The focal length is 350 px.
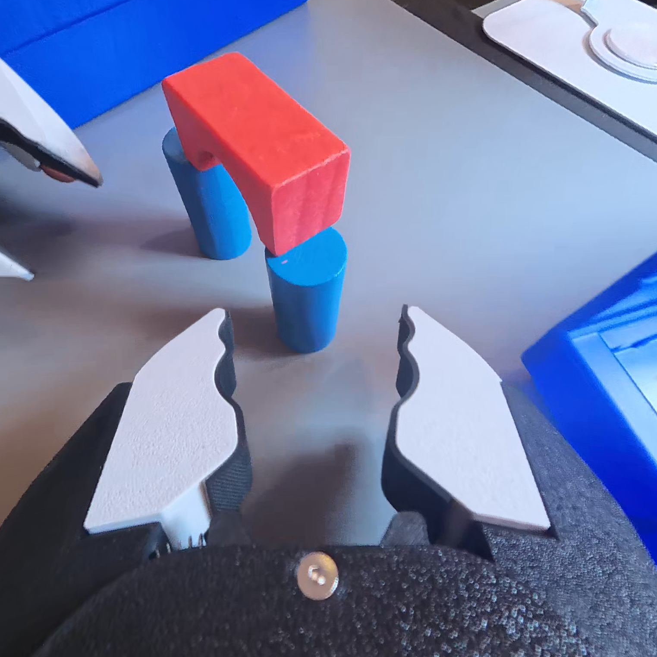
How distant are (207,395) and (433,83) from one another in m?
0.301

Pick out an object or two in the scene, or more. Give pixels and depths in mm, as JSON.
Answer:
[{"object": "pillar", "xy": [306, 290], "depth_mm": 120}]

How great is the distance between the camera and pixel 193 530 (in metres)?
0.066

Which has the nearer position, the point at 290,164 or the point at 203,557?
the point at 203,557

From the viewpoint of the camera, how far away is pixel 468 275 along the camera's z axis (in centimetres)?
19.8

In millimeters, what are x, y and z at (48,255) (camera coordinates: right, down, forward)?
(-154, -40, 186)

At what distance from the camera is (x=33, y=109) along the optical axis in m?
0.128

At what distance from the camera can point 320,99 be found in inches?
10.16

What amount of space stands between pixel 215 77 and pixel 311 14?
0.901 feet

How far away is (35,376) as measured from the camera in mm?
157

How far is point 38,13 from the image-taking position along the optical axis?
0.581 feet

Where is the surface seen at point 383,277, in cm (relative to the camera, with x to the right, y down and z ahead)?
(3.0, -2.8, 19.4)

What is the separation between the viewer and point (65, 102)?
213 mm

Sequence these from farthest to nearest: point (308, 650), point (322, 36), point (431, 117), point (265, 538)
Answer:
point (322, 36), point (431, 117), point (265, 538), point (308, 650)

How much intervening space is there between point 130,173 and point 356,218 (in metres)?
0.145

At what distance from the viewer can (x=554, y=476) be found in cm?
6.8

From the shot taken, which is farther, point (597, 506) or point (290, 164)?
point (290, 164)

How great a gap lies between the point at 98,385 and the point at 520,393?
0.558 feet
